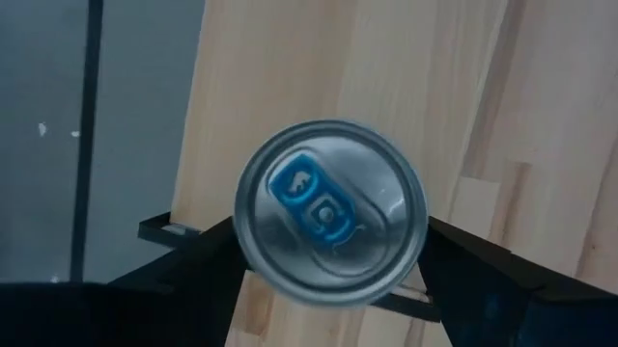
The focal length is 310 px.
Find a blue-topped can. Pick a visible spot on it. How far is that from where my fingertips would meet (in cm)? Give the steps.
Where the fingertips would meet: pixel (340, 231), depth ≈ 11.0 cm
Blue-topped can: pixel (331, 206), depth ≈ 8.5 cm
Forward = object depth - fingertip depth = 8.5 - 11.0 = -2.5 cm
Right of the fingertips ≈ -0.5 cm
Down from the fingertips ≈ -1.1 cm
Straight-line distance = √(forward² + right² + down²) = √((-2.5)² + (-0.5)² + (-1.1)²) = 2.8 cm
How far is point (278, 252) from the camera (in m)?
0.09
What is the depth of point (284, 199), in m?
0.09
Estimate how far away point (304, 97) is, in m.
0.21
